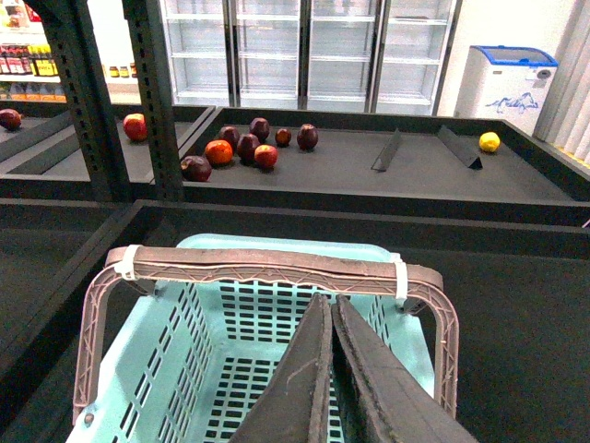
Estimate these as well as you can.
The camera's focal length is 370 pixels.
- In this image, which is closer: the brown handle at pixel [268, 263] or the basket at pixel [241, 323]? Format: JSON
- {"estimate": "brown handle"}
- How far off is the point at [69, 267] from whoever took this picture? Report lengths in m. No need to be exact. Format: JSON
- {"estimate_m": 0.65}
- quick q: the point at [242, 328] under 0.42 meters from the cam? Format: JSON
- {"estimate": false}
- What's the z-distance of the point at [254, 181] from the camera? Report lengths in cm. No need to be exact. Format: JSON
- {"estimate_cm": 112}
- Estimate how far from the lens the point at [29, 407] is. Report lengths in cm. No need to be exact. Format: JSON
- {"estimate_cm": 49}
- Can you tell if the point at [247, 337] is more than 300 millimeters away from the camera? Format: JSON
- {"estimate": true}
